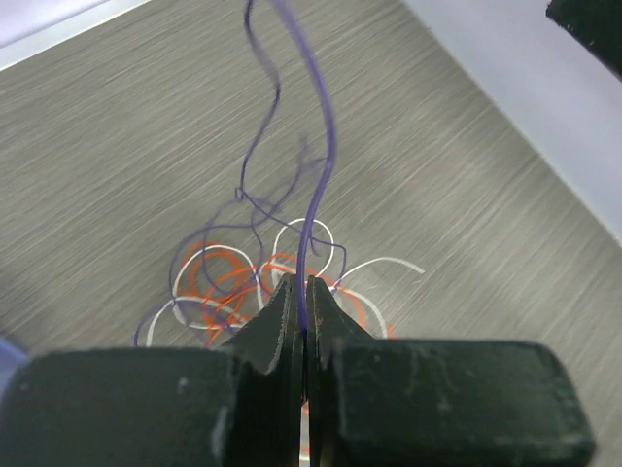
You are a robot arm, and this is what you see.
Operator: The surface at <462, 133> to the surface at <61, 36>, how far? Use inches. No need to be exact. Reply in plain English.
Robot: The real-world distance between the surface at <462, 133> and the surface at <61, 36> is approximately 17 inches.
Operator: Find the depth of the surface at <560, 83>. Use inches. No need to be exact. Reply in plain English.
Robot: The surface at <560, 83> has a depth from the camera of 17 inches.
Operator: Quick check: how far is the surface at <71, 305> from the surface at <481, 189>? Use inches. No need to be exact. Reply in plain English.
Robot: Measured in 3D, the distance from the surface at <71, 305> to the surface at <481, 189> is 17 inches.
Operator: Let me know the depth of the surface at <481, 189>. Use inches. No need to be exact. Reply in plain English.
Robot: The camera depth at the surface at <481, 189> is 17 inches.
